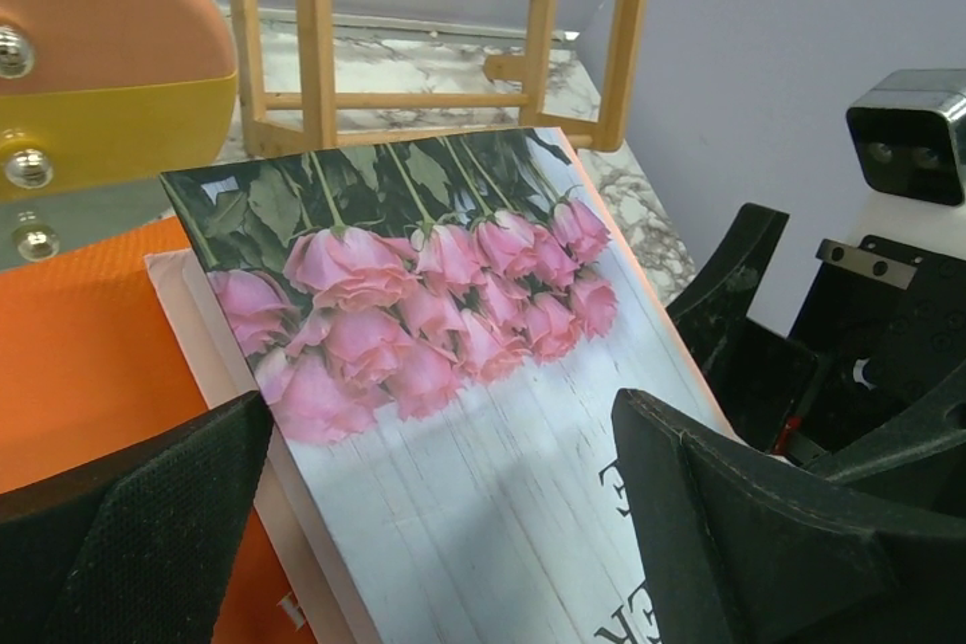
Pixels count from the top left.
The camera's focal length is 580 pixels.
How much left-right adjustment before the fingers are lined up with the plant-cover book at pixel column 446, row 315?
1 millimeter right.
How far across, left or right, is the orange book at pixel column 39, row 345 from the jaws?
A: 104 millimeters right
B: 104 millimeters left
B
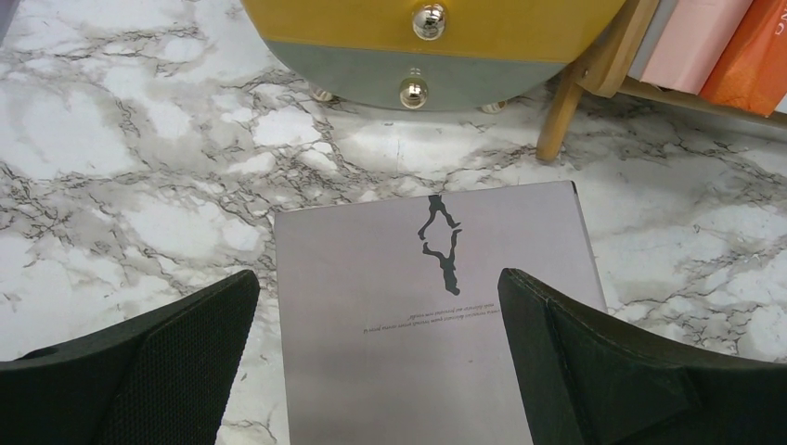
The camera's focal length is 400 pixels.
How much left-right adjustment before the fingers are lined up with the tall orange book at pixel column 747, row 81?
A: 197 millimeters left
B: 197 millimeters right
B
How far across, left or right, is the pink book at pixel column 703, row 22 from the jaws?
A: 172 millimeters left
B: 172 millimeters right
B
